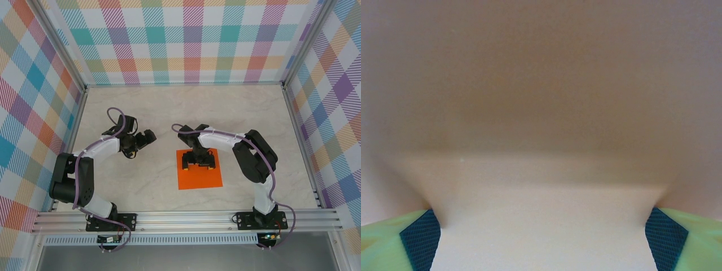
Prompt: by how far is the sheet at x=541, y=113 above or below the gripper axis in the wrist cam image
Response: up: 2.0 inches

